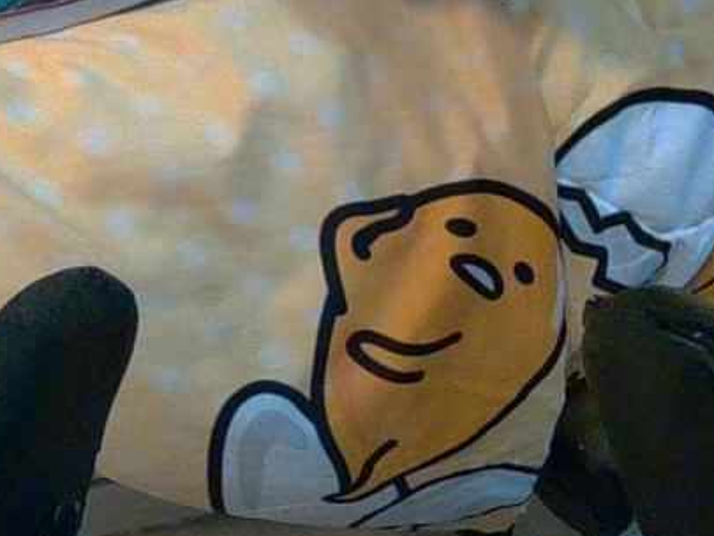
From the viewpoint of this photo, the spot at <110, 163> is 0.251 meters away.
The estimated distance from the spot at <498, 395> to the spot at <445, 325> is 0.055 meters.
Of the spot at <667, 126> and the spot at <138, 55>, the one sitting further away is the spot at <667, 126>.
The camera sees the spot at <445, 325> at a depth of 0.308 meters.
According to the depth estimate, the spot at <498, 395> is 0.340 meters from the camera.
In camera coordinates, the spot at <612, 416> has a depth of 0.096 meters.
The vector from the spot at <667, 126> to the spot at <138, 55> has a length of 0.229 meters.
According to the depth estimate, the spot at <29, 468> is 0.066 meters from the camera.
